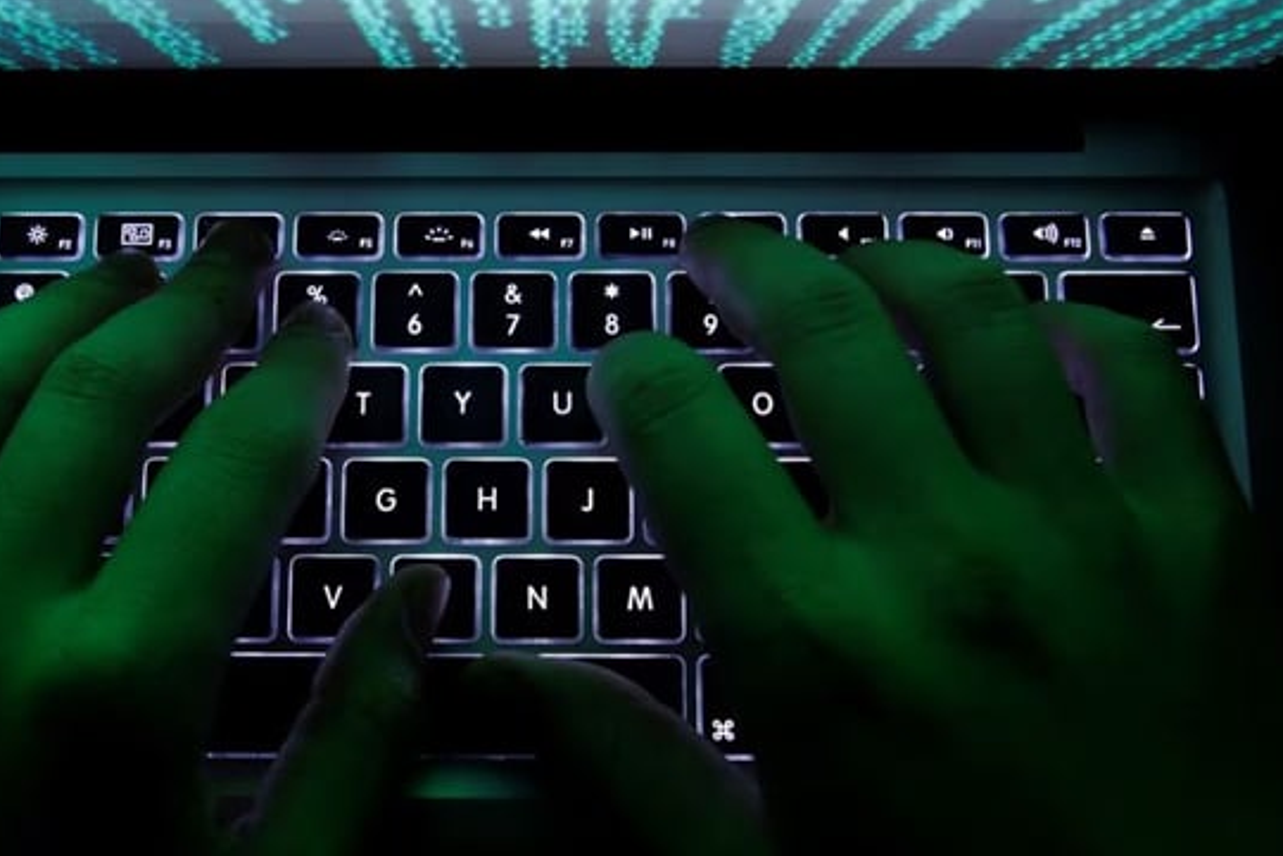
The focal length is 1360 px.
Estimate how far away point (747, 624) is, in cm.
20.6
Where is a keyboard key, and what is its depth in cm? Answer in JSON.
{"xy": [1141, 298], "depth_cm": 26.1}
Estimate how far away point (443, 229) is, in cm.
26.3
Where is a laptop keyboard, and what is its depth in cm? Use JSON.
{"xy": [447, 395], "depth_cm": 25.8}
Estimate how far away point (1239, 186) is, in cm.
26.4
